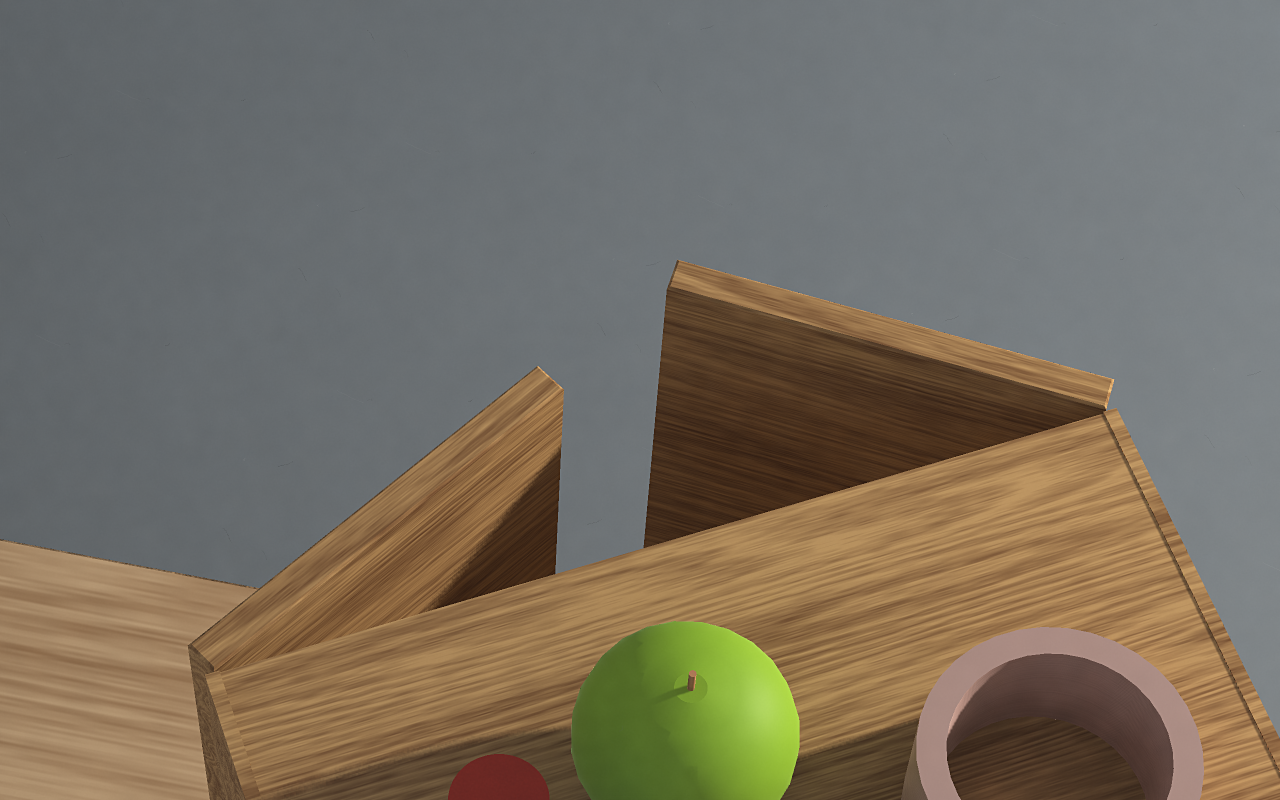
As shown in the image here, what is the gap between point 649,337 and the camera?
267.7cm

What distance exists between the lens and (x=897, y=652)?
4.102 feet

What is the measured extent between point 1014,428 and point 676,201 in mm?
1421

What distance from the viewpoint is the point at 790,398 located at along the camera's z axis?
1365 mm

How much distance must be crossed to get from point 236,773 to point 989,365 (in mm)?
319

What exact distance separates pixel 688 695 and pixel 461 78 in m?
1.682

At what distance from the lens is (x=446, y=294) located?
8.824ft

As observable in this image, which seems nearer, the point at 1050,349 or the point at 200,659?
the point at 200,659

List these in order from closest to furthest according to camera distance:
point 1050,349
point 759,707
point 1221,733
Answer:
point 759,707 < point 1221,733 < point 1050,349

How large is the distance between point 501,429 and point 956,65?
158.7cm

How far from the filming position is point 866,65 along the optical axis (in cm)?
282.0

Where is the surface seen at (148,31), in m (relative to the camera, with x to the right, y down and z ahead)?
(-0.390, -0.292, 2.807)

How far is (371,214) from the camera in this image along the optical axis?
2.725m

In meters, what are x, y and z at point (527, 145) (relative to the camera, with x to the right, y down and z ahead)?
(-0.088, -0.199, 2.765)

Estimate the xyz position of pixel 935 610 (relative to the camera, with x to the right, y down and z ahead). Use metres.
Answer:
(0.105, 0.075, 1.260)

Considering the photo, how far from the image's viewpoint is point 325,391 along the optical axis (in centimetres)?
264.0

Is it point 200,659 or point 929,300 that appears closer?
point 200,659

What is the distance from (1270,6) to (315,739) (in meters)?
1.812

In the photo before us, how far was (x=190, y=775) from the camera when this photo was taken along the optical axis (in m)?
1.718

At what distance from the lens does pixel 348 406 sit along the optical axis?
2.634 m

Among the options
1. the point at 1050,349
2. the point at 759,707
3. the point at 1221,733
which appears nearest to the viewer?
the point at 759,707

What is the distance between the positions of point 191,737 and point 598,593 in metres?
0.523

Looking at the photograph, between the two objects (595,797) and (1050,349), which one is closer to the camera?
(595,797)
